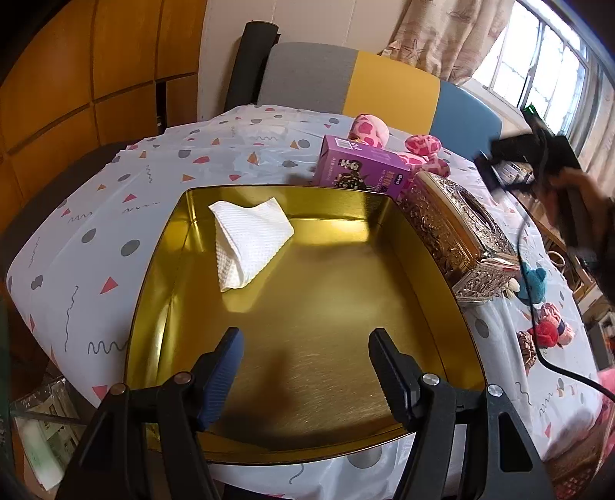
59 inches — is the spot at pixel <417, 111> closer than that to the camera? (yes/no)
Yes
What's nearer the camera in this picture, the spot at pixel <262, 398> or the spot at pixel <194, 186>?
The spot at pixel <262, 398>
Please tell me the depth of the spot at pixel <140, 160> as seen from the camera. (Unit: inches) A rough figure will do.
16 inches
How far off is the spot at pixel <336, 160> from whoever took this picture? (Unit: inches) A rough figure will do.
11 inches
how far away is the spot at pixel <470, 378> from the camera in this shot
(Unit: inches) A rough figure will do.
6 inches
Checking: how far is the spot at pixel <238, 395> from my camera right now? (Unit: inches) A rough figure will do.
7 inches
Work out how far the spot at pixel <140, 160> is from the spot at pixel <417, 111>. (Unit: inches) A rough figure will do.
39 inches
